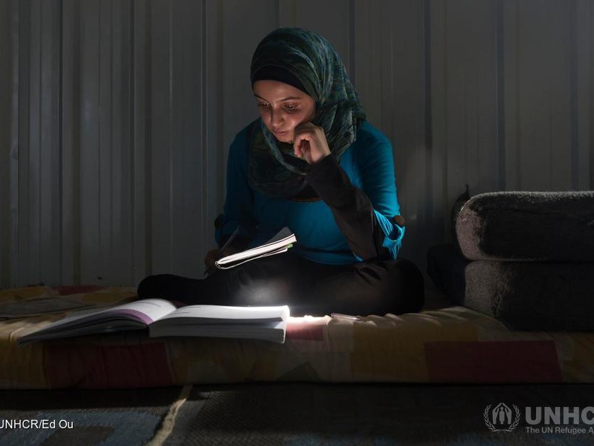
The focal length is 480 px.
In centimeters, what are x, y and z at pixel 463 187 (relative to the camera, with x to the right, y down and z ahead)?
(70, -15, 203)

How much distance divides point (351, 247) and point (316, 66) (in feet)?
1.69

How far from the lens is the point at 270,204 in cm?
152

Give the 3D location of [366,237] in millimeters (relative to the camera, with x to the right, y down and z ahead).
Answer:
(174, 36, 1200)

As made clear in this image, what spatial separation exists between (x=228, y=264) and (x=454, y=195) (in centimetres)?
122

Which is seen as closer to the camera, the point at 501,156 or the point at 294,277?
the point at 294,277

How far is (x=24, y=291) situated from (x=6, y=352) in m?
0.78

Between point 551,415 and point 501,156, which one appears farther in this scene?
point 501,156

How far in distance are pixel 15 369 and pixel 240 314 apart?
0.41 metres

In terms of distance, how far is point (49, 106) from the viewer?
2172 millimetres

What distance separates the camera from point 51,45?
217 cm

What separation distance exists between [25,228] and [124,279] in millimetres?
520

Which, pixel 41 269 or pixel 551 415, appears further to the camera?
pixel 41 269

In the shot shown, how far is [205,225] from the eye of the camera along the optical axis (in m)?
2.11

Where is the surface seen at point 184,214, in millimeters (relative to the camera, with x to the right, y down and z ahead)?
(-497, -36, 2114)

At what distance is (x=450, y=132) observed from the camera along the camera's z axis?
2.04m

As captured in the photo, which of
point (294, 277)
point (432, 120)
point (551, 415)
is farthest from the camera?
point (432, 120)

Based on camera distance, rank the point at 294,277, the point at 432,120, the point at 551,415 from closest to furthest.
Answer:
the point at 551,415 → the point at 294,277 → the point at 432,120

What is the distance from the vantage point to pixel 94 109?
2.15 m

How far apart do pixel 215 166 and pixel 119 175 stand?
442 mm

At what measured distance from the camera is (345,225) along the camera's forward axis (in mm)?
1197

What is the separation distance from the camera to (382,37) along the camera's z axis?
6.70 ft

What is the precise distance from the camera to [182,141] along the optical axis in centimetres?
211
